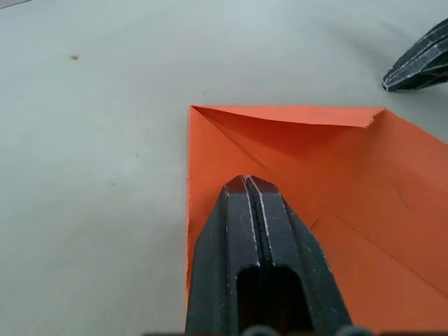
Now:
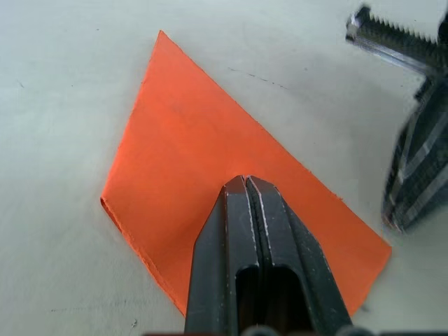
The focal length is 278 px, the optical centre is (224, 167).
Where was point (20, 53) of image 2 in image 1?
[127, 116]
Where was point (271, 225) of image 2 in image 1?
on the gripper
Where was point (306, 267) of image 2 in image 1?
on the gripper
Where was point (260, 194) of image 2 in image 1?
on the gripper
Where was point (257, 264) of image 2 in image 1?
on the gripper
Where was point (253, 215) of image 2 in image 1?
on the gripper
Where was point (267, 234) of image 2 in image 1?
on the gripper
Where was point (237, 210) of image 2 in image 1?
on the gripper
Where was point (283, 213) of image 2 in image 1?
on the gripper
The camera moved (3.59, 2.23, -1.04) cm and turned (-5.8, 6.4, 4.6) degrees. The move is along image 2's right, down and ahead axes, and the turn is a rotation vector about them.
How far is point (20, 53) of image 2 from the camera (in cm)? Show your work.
Match in image 1: (127, 116)
Lens distortion: small
Corrected for the turn = (127, 116) rotated by (5.8, -6.4, -4.6) degrees = (82, 93)
Disparity in x = 82 − 20 = 62 px
Pixels from centre = 82 − 224 = -142 px
Depth = (focal length × move right − pixels from centre × move ahead) / disparity = (278 × 3.59 − (-142) × (-1.04)) / 62 = (998.02 − 147.68) / 62 = 850.34 / 62 = 13.7 cm
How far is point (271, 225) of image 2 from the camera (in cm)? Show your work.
Match in image 1: it moves with the camera, so can't triangulate
Estimated depth ≈ 6.5 cm
